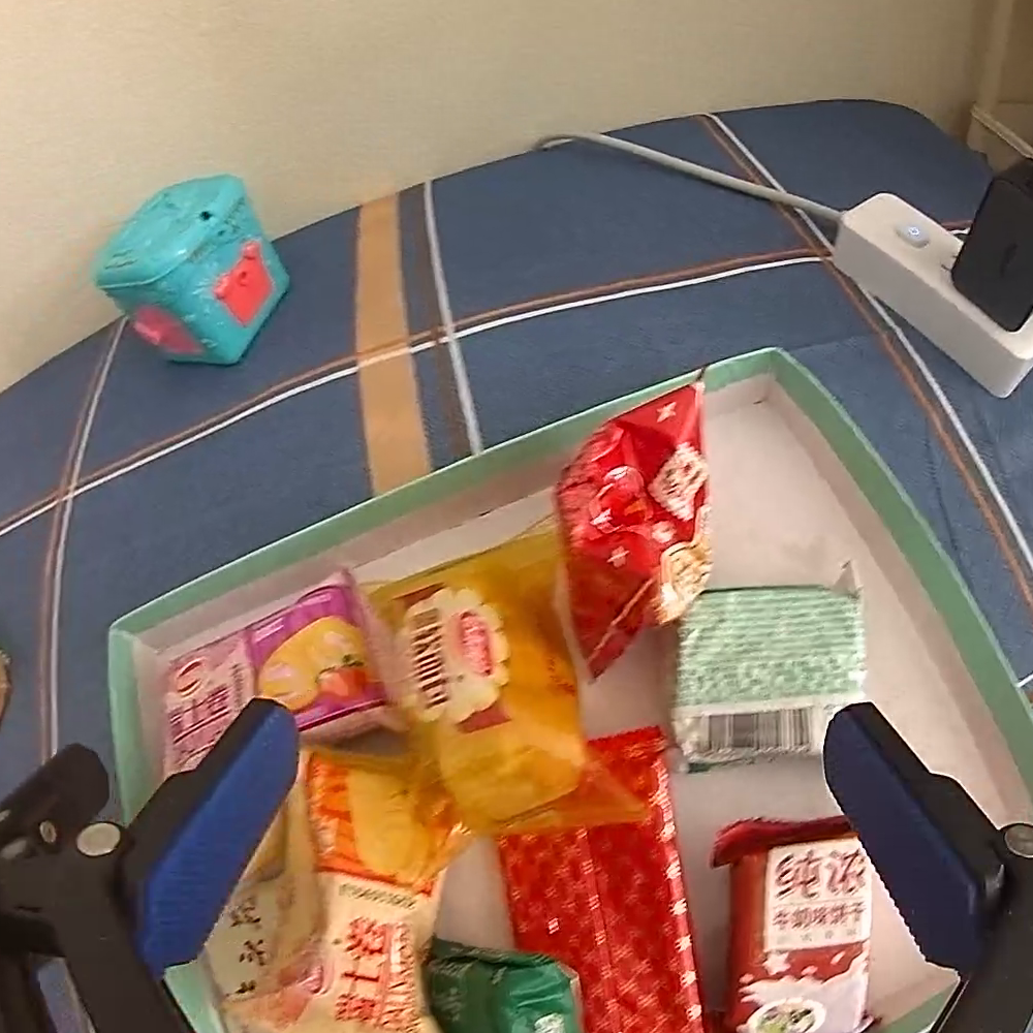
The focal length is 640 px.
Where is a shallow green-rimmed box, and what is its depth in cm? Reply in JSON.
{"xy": [800, 513], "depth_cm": 22.7}
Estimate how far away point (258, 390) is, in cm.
29.8
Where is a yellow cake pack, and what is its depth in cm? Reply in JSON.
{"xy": [494, 669], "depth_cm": 16.2}
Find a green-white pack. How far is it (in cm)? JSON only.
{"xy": [768, 658], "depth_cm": 17.8}
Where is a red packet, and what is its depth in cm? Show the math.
Pixel: (636, 513)
Endpoints: (561, 535), (708, 524)
Apparent size = sqrt((708 - 561)**2 + (535 - 524)**2) = 147 px
Physical size ~ 4.2 cm
Distance = focal length * physical size / apparent size = 640 * 4.2 / 147 = 18.3 cm
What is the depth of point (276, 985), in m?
0.126
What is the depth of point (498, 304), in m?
0.295
